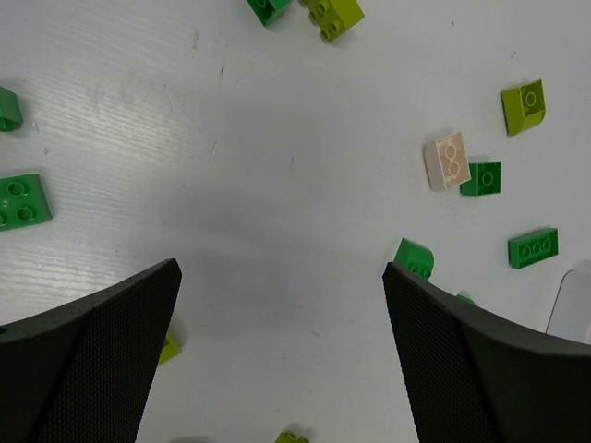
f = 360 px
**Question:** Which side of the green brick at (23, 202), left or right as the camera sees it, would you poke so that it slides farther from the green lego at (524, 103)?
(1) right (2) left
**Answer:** 1

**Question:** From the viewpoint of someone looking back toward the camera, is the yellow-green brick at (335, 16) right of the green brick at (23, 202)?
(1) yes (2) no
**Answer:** 2

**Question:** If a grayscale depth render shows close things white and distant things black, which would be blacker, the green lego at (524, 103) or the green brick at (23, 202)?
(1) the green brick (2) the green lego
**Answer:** 2

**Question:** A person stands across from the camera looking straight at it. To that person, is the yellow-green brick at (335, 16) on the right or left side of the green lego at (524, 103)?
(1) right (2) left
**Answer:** 1

